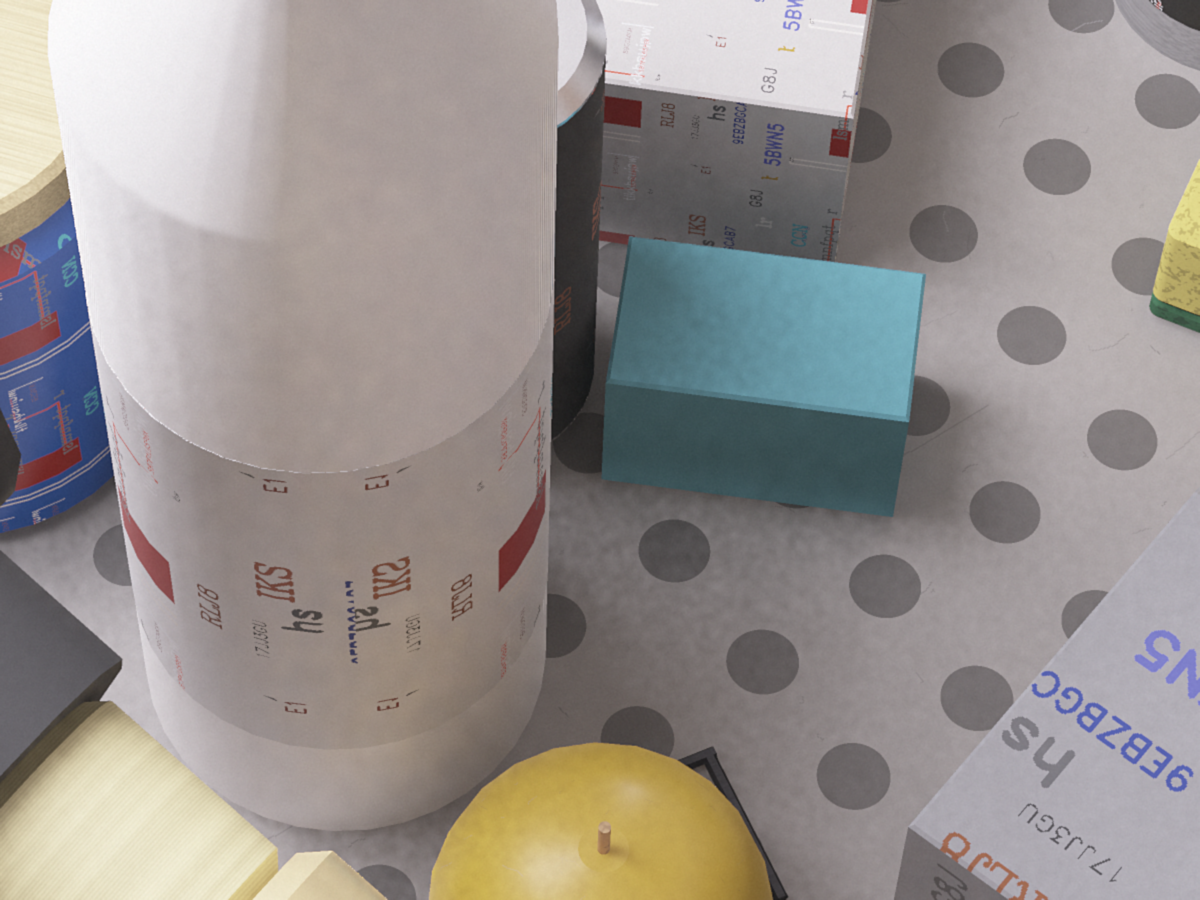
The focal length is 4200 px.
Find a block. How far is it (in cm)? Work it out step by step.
Location: (761, 376)
Opposite edges: (610, 357), (911, 395)
Span in pixels = √((911 − 610)² + (395 − 357)²) = 303 px
Real span ≈ 6.6 cm
Distance = focal length × real span / span in pixels = 4200 × 6.6 / 303 = 91.5 cm
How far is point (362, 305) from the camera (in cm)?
72.1
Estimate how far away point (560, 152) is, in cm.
84.8
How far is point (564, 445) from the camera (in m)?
0.952
